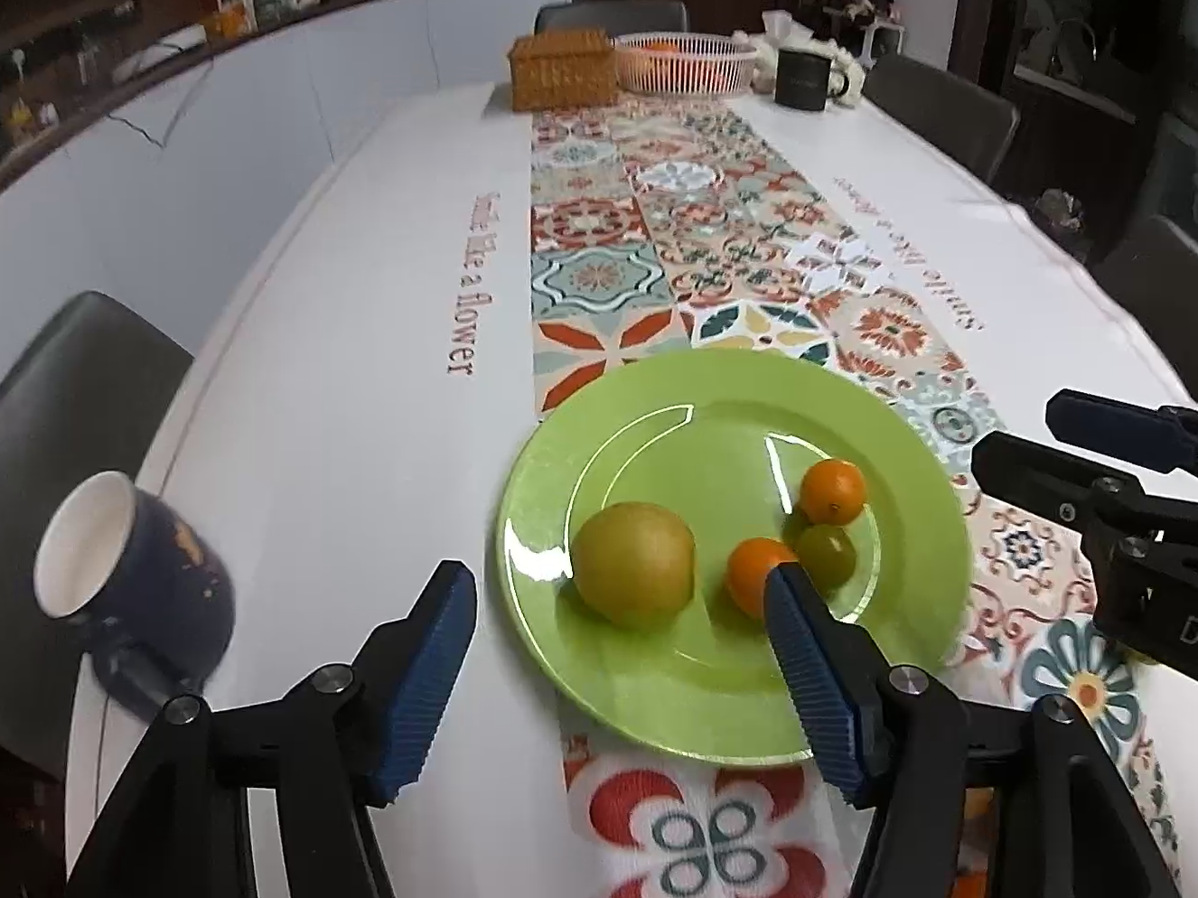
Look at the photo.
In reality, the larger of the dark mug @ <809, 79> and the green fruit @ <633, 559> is the dark mug.
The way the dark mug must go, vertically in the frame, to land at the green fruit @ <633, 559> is down.
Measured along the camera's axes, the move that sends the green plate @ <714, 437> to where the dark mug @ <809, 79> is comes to 24.0 centimeters right, 54.1 centimeters up and 40.5 centimeters forward.
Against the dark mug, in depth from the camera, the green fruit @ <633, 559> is closer.
